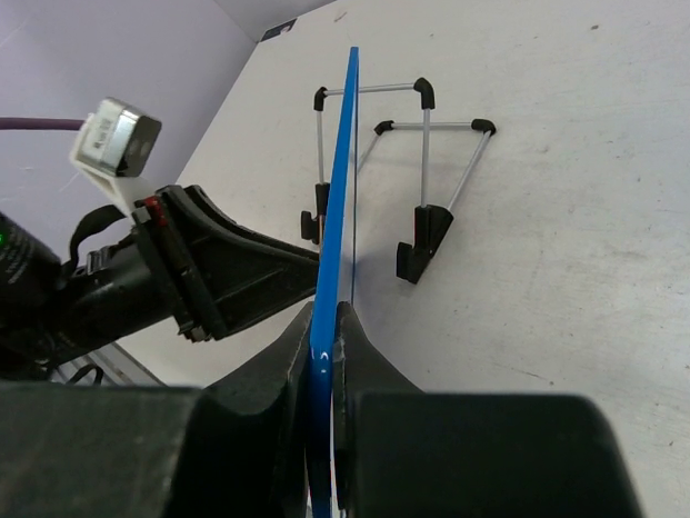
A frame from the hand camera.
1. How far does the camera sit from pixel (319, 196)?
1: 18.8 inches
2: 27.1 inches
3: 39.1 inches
1
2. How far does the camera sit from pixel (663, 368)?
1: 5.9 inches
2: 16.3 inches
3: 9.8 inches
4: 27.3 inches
3
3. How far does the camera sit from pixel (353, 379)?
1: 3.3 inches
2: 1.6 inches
1
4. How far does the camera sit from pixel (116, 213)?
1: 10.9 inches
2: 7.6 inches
1
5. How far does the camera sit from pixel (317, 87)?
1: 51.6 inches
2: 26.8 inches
2
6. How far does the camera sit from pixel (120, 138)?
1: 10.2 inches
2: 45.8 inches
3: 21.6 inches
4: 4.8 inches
1
